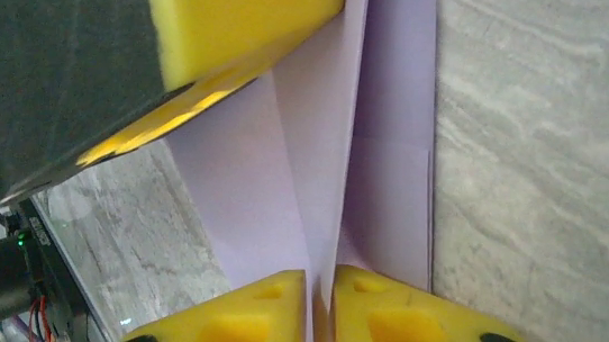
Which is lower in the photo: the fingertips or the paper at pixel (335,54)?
the fingertips

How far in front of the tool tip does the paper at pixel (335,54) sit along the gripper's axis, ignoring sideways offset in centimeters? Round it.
2

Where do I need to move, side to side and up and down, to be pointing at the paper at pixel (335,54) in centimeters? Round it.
right: 0 and up: 4

